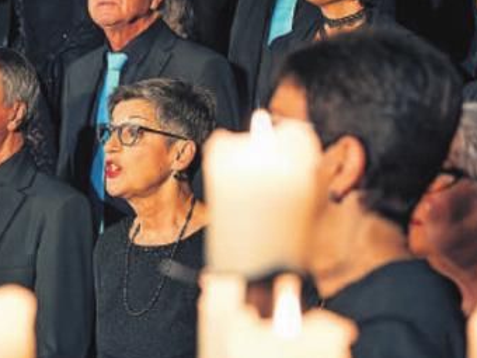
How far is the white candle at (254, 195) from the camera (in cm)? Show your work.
Edge pixels: (261, 110), (261, 277)
Actual span: about 12.7 cm
Span in pixels = 277 - 110 = 167 px
Focal length: about 3600 px
Distance from the camera = focal length * actual span / span in pixels = 3600 * 12.7 / 167 = 273.8 cm
